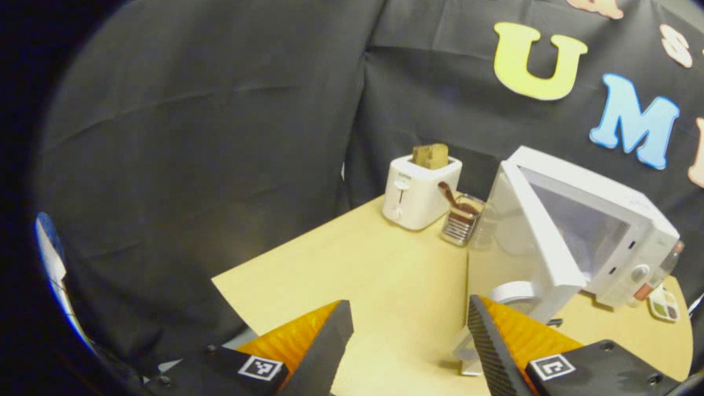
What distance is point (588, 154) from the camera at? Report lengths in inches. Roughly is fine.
Roughly 23 inches.

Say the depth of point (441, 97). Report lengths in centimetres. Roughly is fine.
About 84 centimetres from the camera.

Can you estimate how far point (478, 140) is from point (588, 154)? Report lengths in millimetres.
My estimate is 436 millimetres.

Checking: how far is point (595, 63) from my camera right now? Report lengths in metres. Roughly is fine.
Roughly 0.44 metres from the viewpoint.

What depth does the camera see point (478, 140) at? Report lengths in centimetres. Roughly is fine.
Its depth is about 81 centimetres.

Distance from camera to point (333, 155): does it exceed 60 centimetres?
yes

